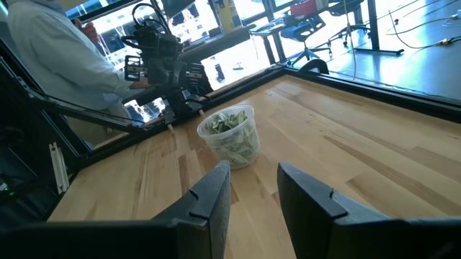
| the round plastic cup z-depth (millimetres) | 383 |
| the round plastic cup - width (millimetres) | 82 |
